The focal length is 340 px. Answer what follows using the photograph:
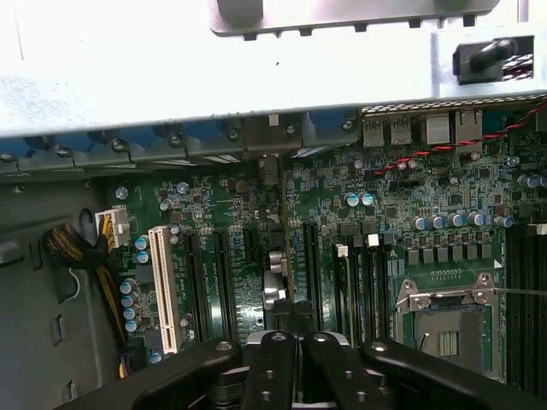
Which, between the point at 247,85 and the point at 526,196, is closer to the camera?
the point at 247,85

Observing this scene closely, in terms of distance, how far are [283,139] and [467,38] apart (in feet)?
0.202

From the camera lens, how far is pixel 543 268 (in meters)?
0.237

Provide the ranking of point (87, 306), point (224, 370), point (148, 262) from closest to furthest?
point (224, 370)
point (87, 306)
point (148, 262)

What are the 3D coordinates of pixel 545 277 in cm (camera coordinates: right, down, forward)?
(19.6, 4.9, 23.8)

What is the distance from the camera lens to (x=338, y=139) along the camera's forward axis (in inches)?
4.78

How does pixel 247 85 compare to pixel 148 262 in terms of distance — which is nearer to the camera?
pixel 247 85

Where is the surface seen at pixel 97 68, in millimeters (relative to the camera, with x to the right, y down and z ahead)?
(-40, -32, 76)

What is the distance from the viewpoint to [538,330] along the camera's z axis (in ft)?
0.798

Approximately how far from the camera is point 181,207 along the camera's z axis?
230 millimetres

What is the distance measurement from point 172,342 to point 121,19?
22.9 centimetres

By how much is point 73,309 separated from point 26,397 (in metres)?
0.049

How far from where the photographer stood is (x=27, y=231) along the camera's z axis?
0.526ft

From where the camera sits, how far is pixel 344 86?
7.9 centimetres

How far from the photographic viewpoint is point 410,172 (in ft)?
0.755

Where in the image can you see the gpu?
(286, 248)

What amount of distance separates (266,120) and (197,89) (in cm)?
4.4

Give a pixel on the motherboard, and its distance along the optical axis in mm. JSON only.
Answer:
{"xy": [411, 214], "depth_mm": 234}

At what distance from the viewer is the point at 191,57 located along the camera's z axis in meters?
0.076
